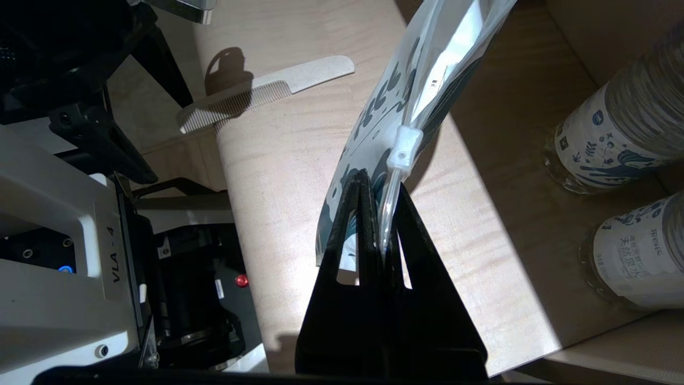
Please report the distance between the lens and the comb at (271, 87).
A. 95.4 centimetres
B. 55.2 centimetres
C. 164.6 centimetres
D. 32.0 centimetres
D.
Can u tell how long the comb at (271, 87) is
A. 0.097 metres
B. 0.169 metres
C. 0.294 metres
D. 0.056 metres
B.
